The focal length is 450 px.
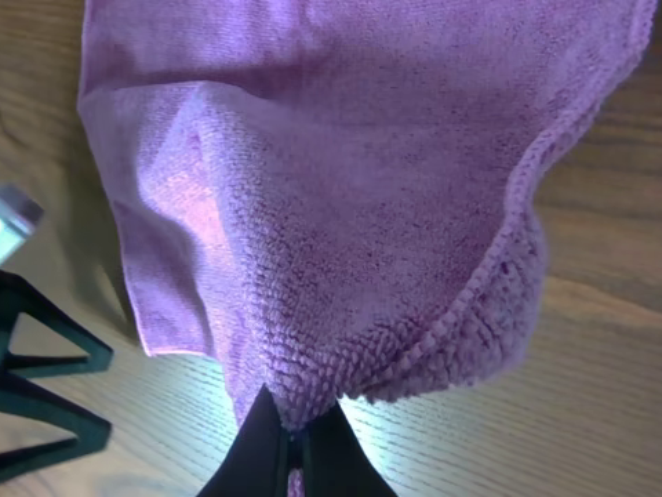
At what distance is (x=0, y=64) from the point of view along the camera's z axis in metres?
0.298

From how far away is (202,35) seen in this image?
0.241 m

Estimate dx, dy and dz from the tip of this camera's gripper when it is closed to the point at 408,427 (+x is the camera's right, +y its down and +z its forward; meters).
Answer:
(0.049, 0.057, 0.139)

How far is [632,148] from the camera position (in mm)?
190

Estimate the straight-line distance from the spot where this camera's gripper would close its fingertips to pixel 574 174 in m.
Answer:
0.165

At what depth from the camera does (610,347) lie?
0.201 metres

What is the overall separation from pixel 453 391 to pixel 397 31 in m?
0.173

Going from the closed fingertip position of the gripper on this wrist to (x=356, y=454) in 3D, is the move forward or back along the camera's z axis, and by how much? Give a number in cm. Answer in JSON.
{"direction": "back", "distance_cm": 3.2}

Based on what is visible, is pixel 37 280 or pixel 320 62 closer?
pixel 320 62

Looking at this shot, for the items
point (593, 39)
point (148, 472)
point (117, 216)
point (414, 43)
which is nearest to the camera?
point (593, 39)

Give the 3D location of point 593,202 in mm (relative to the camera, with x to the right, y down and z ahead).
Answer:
(109, -19, 196)

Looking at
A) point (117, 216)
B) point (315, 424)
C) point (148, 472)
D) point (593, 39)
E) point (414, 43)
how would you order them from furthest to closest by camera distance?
point (148, 472) > point (117, 216) > point (414, 43) > point (593, 39) > point (315, 424)

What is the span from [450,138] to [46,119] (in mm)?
268

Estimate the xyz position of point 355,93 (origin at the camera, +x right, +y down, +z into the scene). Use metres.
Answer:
(0.011, -0.075, 0.218)

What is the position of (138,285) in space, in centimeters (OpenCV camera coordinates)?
(-11.9, 2.3, 26.6)

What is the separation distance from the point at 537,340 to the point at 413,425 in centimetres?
7.4

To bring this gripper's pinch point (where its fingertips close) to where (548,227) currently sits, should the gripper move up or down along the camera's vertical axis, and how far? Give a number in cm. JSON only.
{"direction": "up", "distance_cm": 4.4}

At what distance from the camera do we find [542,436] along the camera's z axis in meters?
0.214

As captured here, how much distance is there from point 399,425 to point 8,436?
33.2cm

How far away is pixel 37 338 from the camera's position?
1.026 ft

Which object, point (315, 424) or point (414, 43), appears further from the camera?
point (414, 43)

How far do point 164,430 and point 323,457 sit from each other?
0.269 metres

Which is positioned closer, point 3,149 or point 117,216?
point 117,216

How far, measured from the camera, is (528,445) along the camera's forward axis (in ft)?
0.711

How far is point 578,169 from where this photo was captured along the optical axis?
0.197 meters

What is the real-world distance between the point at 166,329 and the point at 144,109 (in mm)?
131

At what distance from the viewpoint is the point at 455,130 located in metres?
0.202
